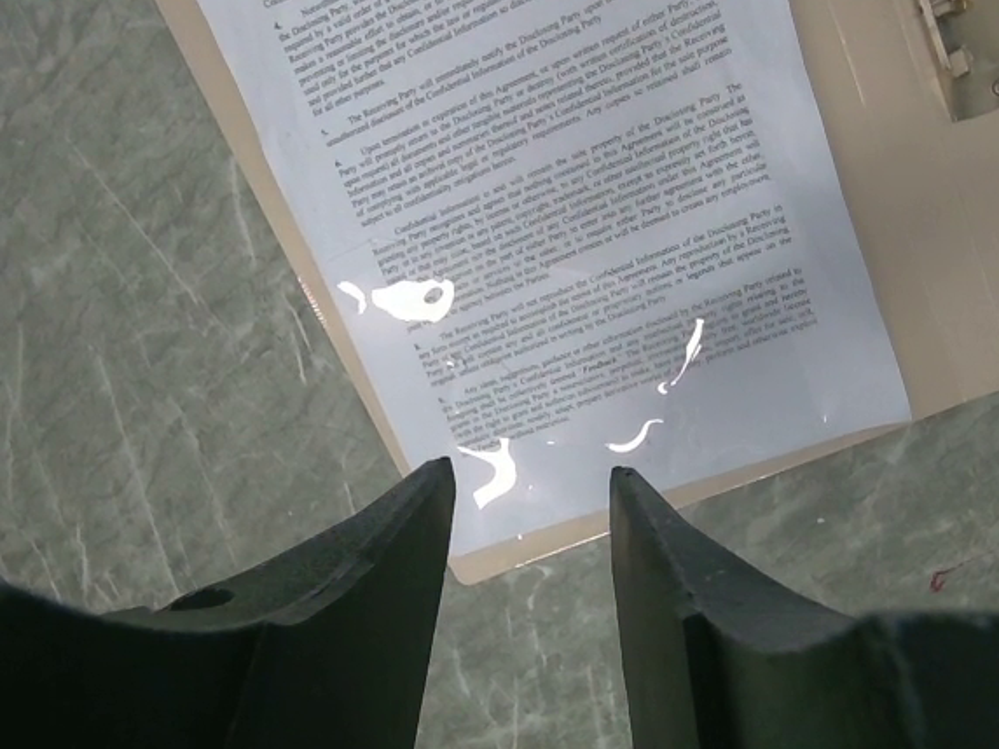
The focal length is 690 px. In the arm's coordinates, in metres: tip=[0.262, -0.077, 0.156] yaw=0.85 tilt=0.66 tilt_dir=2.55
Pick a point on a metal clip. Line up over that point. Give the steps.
Metal clip: pixel (971, 16)
Going straight down, the gripper lands at: (582, 363)
Offset right in the picture ≈ 0.137 m
Offset up in the picture ≈ 0.130 m
Picture right, in the arm's axes = (cos(yaw), sin(yaw)) = (cos(0.85), sin(0.85)) = (0.660, 0.751)
Picture up, in the arm's axes = (-sin(yaw), cos(yaw)) = (-0.751, 0.660)
Move = offset right · picture right + offset up · picture up = 0.137 · (0.660, 0.751) + 0.130 · (-0.751, 0.660) = (-0.007, 0.189) m
New position = tip + move = (0.262, -0.077) + (-0.007, 0.189) = (0.255, 0.112) m
Distance to move = √((-0.007)² + 0.189²) = 0.189 m
Lined up already (within 0.02 m)? 0.189 ≥ 0.02, so no
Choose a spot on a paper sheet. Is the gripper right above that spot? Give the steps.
Paper sheet: pixel (561, 184)
Going straight down, the gripper lands at: (582, 363)
Offset right in the picture ≈ -0.009 m
Offset up in the picture ≈ 0.074 m
Picture right, in the arm's axes = (cos(yaw), sin(yaw)) = (cos(0.85), sin(0.85)) = (0.660, 0.751)
Picture up, in the arm's axes = (-sin(yaw), cos(yaw)) = (-0.751, 0.660)
Move = offset right · picture right + offset up · picture up = -0.009 · (0.660, 0.751) + 0.074 · (-0.751, 0.660) = (-0.062, 0.042) m
New position = tip + move = (0.262, -0.077) + (-0.062, 0.042) = (0.200, -0.035) m
Distance to move = √((-0.062)² + 0.042²) = 0.075 m
Lined up (within 0.02 m)? 0.075 ≥ 0.02, so no
